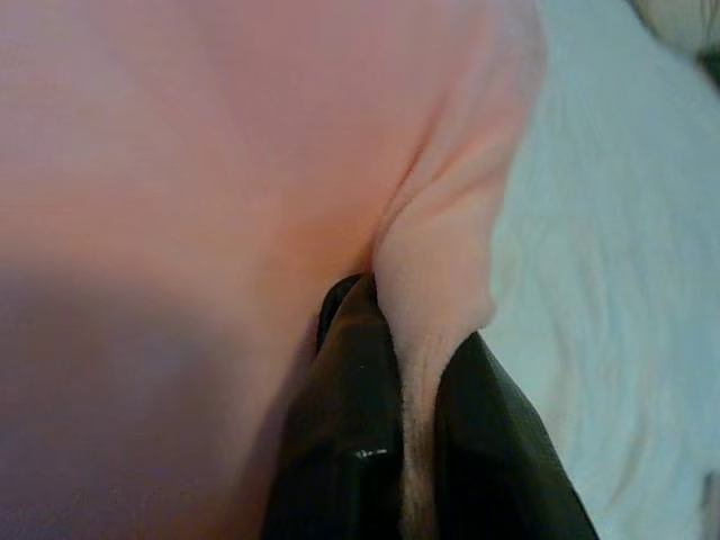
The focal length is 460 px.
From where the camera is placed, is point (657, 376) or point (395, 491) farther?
point (657, 376)

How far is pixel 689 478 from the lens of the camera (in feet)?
1.07

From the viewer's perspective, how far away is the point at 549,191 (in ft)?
1.26

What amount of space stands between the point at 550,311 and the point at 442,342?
28.5 centimetres

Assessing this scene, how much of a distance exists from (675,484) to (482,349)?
0.35 metres

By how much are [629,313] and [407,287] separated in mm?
371

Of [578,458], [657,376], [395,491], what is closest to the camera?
[395,491]

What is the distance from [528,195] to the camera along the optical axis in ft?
1.19

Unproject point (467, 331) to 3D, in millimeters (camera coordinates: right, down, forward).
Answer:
(16, 10, 68)

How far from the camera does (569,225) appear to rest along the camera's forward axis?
38.2 centimetres

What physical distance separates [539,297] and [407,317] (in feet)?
0.91

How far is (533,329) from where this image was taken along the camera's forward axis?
0.30 metres

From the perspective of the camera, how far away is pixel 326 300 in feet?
0.26

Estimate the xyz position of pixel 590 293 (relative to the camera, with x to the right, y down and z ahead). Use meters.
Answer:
(0.182, 0.020, 0.358)

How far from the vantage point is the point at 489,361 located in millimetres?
65

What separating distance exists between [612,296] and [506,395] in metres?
0.36

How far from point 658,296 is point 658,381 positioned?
0.308 feet

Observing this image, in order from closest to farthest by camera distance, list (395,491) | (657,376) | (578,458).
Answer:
(395,491) → (578,458) → (657,376)

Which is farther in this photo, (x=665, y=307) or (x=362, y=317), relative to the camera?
(x=665, y=307)

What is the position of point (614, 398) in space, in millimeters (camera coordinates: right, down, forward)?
(181, 92, 321)

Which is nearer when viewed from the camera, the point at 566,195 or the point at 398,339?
the point at 398,339

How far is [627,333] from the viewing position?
362 mm

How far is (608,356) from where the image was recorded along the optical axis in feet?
1.10
